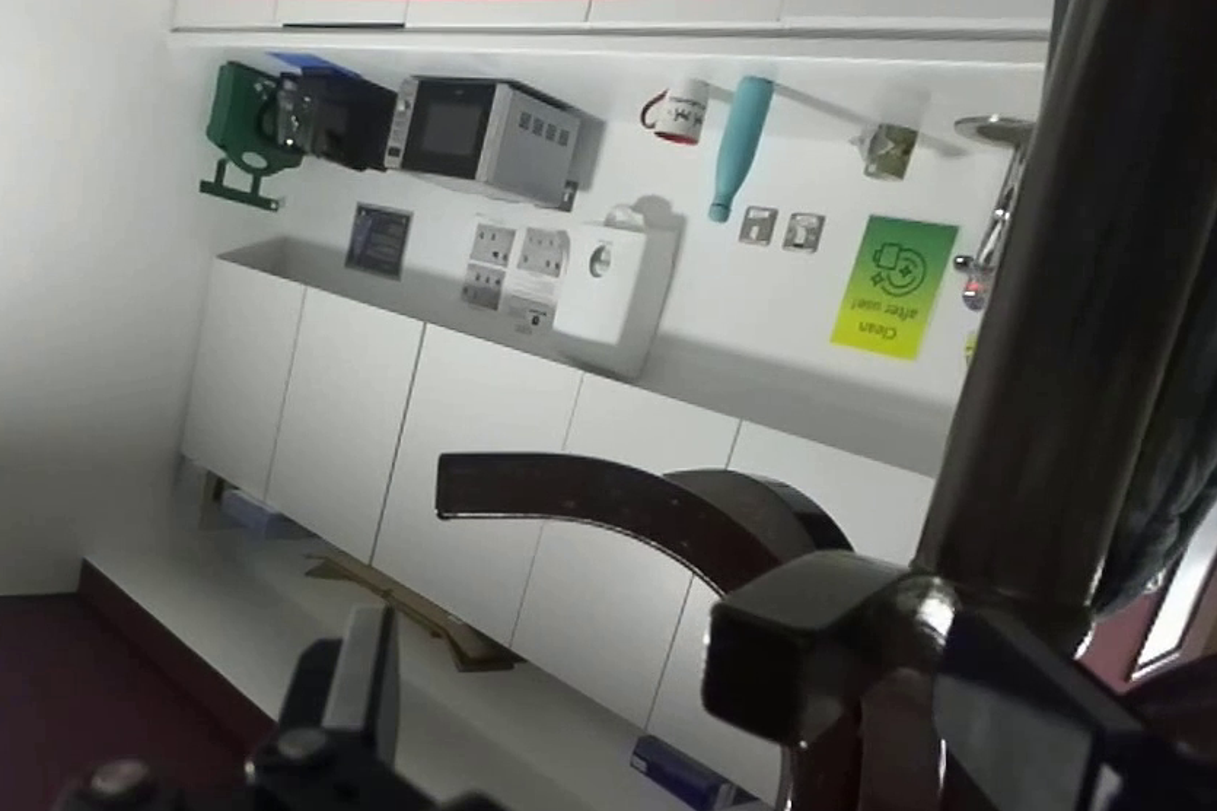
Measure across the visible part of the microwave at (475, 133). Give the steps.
Real size ~ 50.4 cm
Edges: (394, 114), (573, 156)
Size in pixels = sqrt((573 - 394)**2 + (156 - 114)**2) = 184 px
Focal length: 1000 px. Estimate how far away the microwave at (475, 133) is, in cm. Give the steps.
Distance from the camera = focal length * real size / size in pixels = 1000 * 50.4 / 184 = 273.9 cm
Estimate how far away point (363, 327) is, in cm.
297.2
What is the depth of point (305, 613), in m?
3.367
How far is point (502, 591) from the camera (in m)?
2.586
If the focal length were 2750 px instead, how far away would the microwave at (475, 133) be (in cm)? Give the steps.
Distance from the camera = focal length * real size / size in pixels = 2750 * 50.4 / 184 = 753.3 cm
